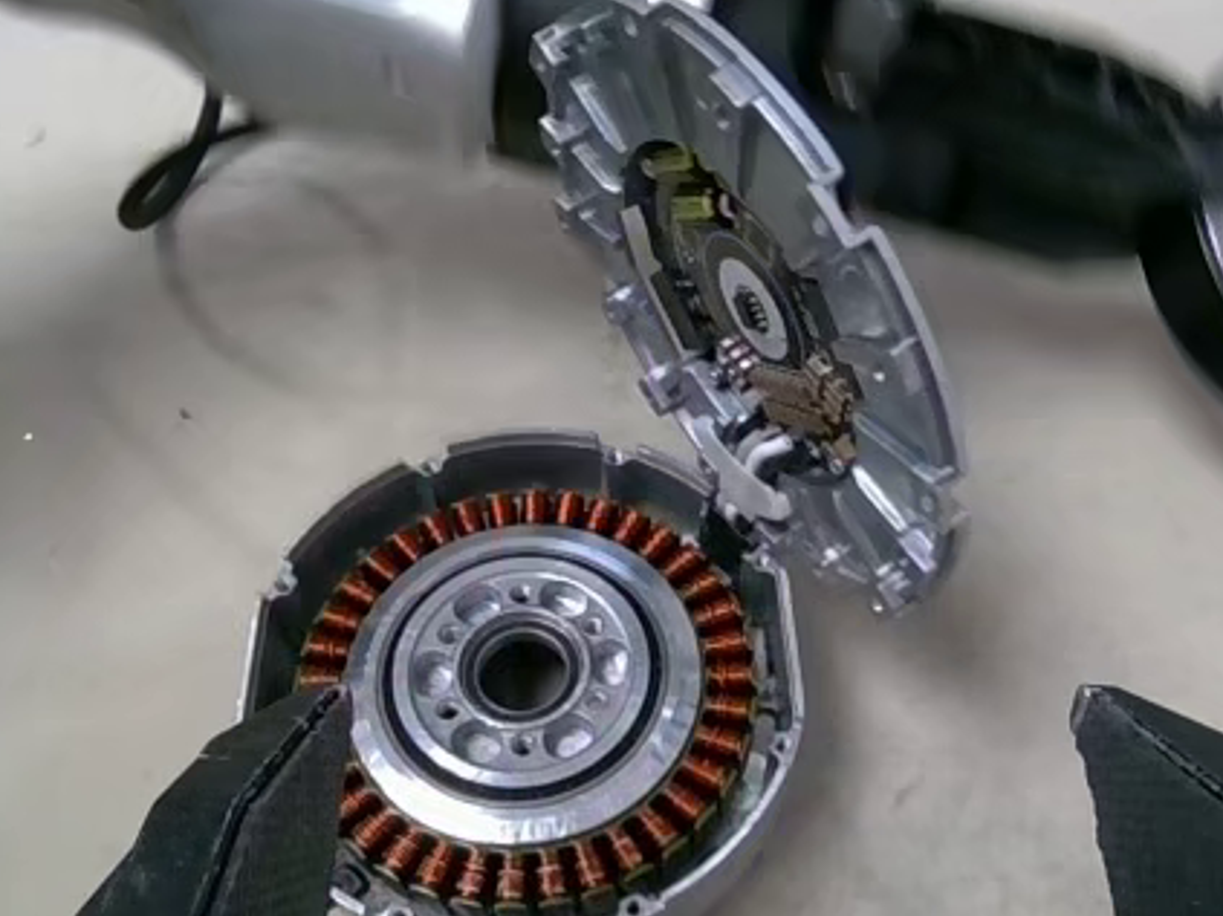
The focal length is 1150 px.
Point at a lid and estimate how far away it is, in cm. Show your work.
Position in the image: (764, 310)
Edge pixels: (616, 1), (903, 604)
Span in the image = √((903 − 616)² + (604 − 1)²) = 668 px
Physical span ≈ 7.9 cm
Distance = focal length × physical span ÷ span in the image = 1150 × 7.9 ÷ 668 = 13.6 cm
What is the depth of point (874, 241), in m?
0.109
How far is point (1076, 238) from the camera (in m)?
0.193
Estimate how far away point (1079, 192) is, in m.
0.185
